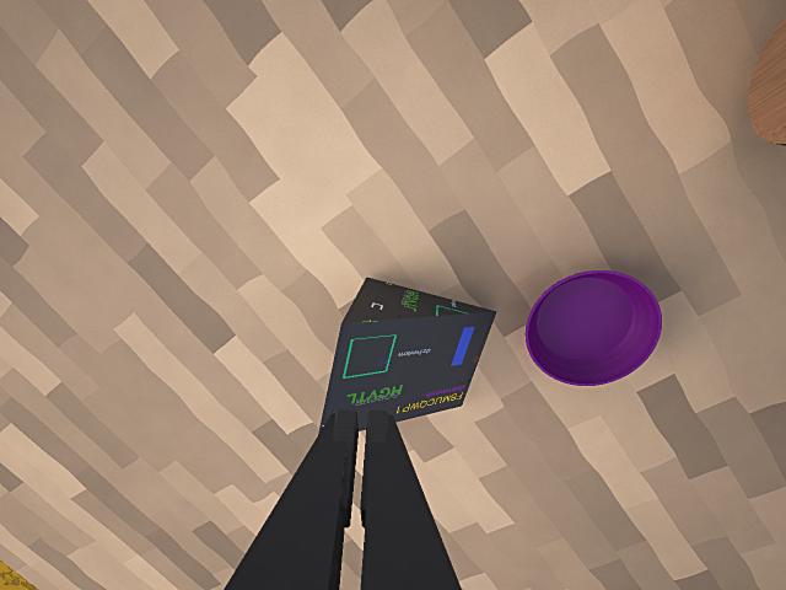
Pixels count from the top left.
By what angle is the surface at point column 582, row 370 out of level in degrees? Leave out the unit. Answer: 61
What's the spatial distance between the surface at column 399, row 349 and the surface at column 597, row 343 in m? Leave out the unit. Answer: 0.092
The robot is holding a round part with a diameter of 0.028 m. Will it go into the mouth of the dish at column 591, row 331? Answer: yes
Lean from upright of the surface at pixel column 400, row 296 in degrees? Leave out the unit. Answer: 0
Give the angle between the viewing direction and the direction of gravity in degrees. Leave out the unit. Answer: 23
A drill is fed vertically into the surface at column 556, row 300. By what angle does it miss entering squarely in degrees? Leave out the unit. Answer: 1
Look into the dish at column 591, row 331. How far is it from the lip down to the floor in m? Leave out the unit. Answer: 0.011
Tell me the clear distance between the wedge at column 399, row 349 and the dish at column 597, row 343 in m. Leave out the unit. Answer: 0.016
